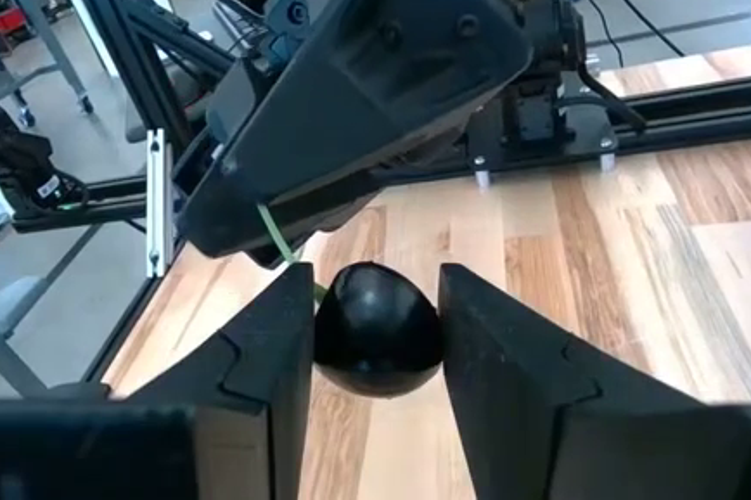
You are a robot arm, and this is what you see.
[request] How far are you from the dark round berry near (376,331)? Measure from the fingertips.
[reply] 1.4 centimeters in a straight line.
